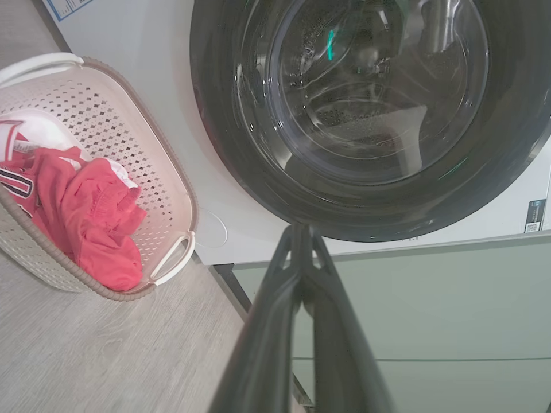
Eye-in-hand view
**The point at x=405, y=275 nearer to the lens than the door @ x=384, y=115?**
no

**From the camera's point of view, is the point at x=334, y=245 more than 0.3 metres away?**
yes

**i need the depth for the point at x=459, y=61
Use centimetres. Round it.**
roughly 36 centimetres

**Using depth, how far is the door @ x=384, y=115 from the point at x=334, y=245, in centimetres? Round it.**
roughly 27 centimetres

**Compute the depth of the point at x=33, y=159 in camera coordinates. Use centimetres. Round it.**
roughly 41 centimetres

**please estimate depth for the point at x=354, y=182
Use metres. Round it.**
roughly 0.49 metres

